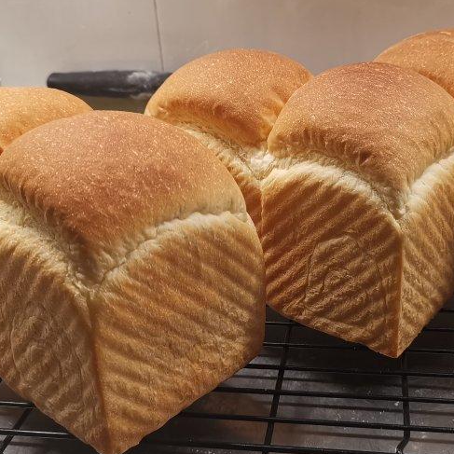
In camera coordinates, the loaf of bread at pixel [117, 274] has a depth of thirty-three centimetres.
